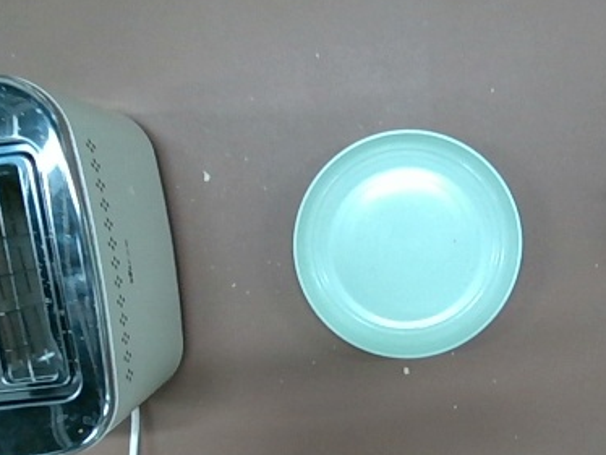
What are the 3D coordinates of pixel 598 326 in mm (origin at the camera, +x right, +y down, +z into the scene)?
(273, 90, 551)

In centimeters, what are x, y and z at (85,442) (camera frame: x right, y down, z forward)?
(-14.4, 14.3, 41.6)

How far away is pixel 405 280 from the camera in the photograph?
55.9cm

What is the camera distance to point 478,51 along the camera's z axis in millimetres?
553

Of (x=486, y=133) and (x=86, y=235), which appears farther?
(x=486, y=133)

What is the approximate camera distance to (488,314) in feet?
1.776

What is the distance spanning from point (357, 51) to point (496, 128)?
14.0 centimetres

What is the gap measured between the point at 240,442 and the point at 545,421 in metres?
0.290

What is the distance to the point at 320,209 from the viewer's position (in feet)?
1.821

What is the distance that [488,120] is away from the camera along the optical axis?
555mm

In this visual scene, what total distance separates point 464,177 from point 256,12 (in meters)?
0.230

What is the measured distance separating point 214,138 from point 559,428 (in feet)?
1.368

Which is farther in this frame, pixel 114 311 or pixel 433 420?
pixel 433 420

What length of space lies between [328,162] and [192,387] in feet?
0.804

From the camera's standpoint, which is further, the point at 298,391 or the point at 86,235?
the point at 298,391

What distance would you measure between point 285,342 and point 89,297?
216 mm

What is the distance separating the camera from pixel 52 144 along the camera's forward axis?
406 mm

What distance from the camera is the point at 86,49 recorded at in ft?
1.925

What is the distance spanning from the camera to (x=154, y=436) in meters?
0.596

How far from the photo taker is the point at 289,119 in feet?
1.876

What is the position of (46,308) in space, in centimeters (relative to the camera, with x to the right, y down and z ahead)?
(-16.2, 5.2, 40.8)
